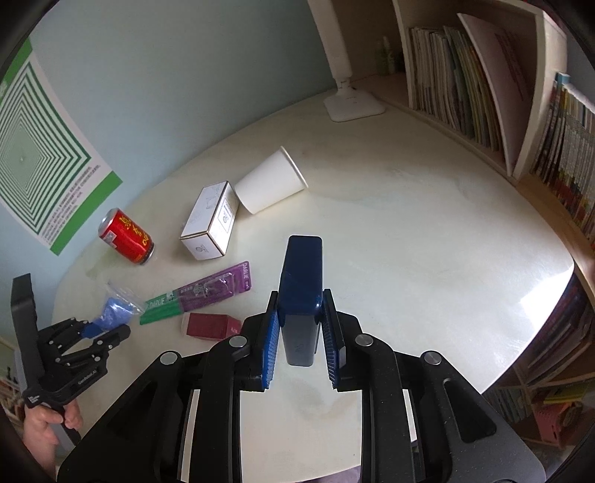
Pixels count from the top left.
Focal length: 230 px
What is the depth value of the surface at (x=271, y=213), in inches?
12.8 inches from the camera.
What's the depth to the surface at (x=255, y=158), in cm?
I'd say 42.7 centimetres.
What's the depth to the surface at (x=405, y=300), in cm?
The camera is 20.5 centimetres from the surface at (x=405, y=300).
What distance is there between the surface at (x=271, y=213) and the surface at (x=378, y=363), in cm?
I'd say 28.4 centimetres.
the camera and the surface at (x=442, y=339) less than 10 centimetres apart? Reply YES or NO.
NO
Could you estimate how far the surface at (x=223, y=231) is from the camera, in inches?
Looks like 11.4 inches.
